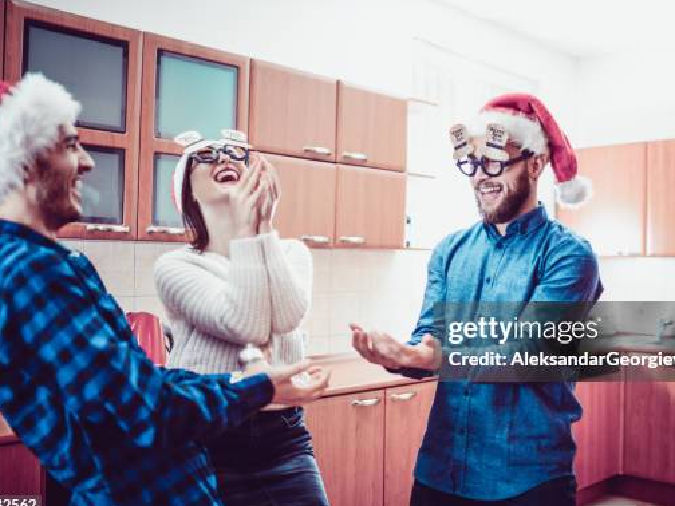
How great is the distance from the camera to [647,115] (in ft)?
15.5

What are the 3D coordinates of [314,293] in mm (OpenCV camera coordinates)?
(-121, 213, 3386)

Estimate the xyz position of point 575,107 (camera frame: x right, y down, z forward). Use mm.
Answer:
(1902, -1163, 5122)

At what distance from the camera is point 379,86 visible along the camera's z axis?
371 centimetres

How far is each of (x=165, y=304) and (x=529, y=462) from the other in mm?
937

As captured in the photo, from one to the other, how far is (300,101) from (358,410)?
1.32 metres

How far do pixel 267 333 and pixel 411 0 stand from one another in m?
3.13

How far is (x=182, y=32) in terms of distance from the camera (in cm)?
290

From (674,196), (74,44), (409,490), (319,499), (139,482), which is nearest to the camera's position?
(139,482)

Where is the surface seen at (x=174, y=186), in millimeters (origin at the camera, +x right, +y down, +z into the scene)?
(-369, -151, 1484)

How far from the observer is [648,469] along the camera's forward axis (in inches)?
152

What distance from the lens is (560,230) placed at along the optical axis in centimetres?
172

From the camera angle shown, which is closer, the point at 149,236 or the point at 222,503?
the point at 222,503

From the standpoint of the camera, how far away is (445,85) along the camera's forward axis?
4205 millimetres

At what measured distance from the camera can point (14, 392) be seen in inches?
40.2

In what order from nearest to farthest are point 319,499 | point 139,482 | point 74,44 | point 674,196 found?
point 139,482 < point 319,499 < point 74,44 < point 674,196

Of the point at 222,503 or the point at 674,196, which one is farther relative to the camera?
the point at 674,196

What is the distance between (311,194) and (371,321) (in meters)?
1.16

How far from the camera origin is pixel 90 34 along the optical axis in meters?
2.17

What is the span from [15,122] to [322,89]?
1.89 meters

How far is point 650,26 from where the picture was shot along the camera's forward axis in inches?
169

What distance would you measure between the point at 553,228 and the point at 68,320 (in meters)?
1.25
